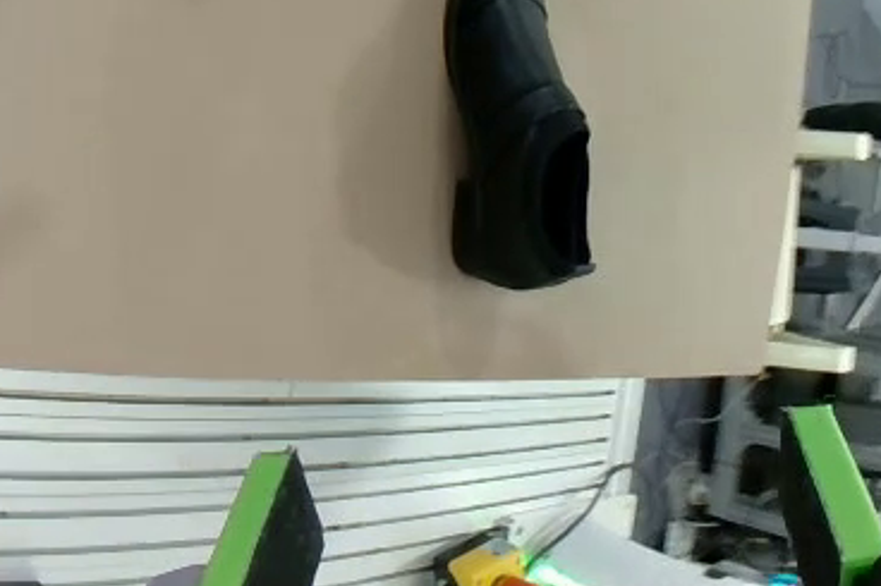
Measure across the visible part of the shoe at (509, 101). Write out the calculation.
Physical size ≈ 8.5 cm
Edges: (457, 103), (574, 99)
Size in the image = √((574 - 457)² + (103 - 99)²) = 117 px
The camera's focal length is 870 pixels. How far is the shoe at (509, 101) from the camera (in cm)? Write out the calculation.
Distance from the camera = focal length × physical size / size in the image = 870 × 8.5 / 117 = 63.2 cm
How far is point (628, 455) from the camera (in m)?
1.08
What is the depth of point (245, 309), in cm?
51.2
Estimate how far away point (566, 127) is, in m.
0.58
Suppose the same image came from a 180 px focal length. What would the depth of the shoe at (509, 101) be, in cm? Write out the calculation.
Distance from the camera = focal length × physical size / size in the image = 180 × 8.5 / 117 = 13.1 cm
